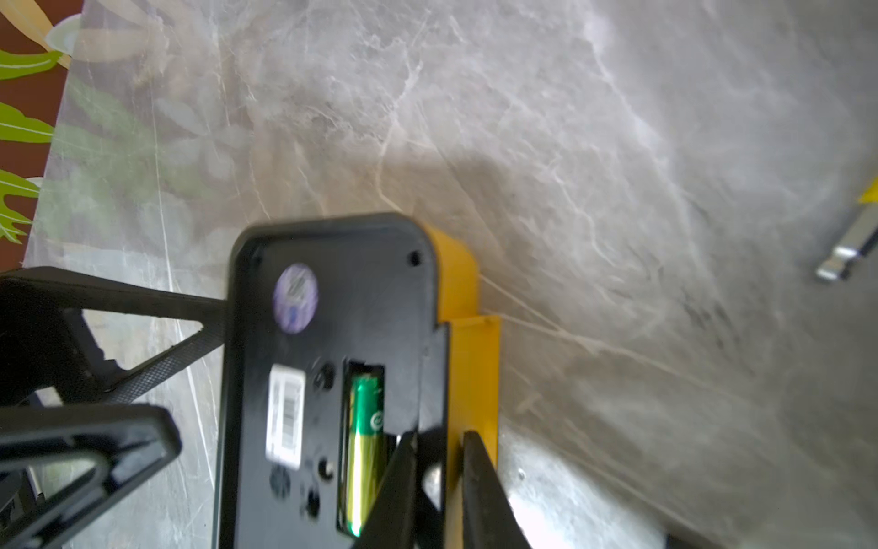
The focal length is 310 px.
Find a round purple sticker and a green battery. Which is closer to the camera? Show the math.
Round purple sticker: pixel (294, 298), depth ≈ 11.9 cm
Green battery: pixel (367, 449), depth ≈ 9.9 cm
Comparison: 9.9 < 11.9
Closer to the camera: green battery
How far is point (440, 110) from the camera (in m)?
0.138
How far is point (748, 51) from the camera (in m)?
0.093
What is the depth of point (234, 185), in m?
0.202
